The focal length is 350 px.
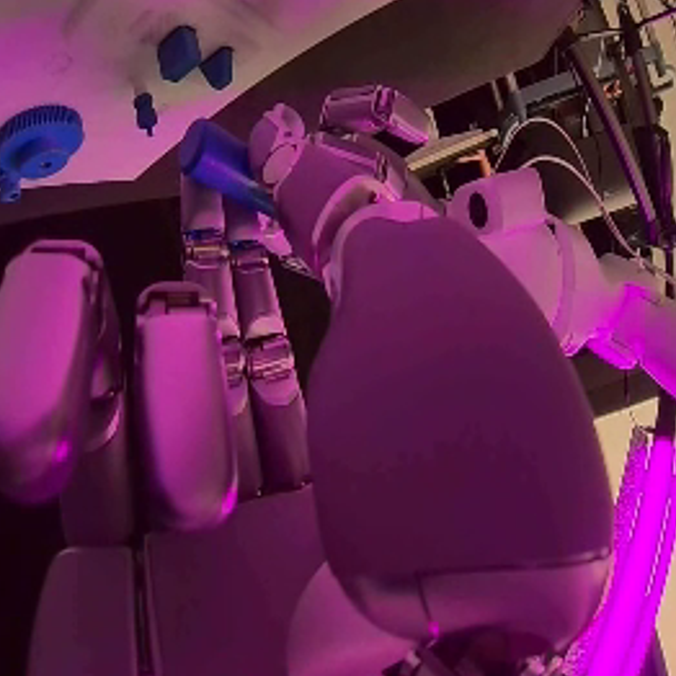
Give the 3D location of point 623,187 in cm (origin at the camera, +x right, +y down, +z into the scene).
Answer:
(111.6, -42.9, 102.9)

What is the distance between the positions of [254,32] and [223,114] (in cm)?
12.6

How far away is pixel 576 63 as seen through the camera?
433 mm

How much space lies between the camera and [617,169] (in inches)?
40.28

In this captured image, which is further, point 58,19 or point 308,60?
point 308,60

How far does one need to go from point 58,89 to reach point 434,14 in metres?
0.301

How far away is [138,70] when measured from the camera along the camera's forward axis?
16.2 centimetres

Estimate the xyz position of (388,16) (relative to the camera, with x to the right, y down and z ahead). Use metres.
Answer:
(0.044, -0.208, 0.231)

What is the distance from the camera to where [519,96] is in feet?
3.318

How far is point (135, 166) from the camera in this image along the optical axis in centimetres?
30.3

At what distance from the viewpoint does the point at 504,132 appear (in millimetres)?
1193

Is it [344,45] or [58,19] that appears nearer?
[58,19]

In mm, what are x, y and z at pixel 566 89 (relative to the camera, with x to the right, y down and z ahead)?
(893, -733, 1021)

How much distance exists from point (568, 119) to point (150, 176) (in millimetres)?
1586

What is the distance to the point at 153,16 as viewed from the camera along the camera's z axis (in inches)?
5.03

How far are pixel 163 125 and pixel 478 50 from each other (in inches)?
15.26

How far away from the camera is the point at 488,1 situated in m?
0.248

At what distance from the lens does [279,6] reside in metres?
0.167

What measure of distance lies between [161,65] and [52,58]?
0.061 meters

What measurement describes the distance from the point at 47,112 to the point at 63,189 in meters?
0.154
